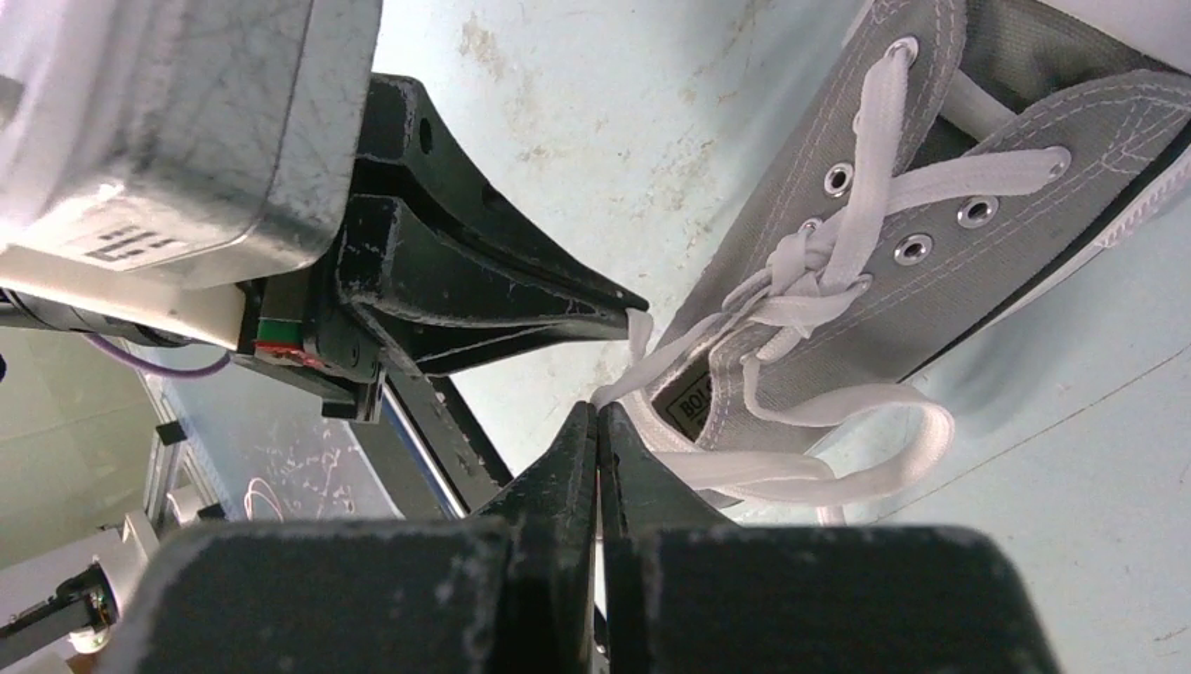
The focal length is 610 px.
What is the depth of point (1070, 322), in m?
0.178
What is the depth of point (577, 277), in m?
0.184
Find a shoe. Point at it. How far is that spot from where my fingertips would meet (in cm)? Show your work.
Where the fingertips would meet: at (597, 410), depth ≈ 14.9 cm
Shoe: at (982, 155), depth ≈ 14.1 cm
Ahead = object depth - fingertip depth = 14.1 - 14.9 = -0.8 cm
Right of the fingertips ≈ 9.0 cm
Down from the fingertips ≈ -6.1 cm
Distance = sqrt(ahead^2 + right^2 + down^2) = sqrt((-0.8)^2 + 9.0^2 + (-6.1)^2) = 10.9 cm
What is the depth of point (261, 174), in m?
0.066
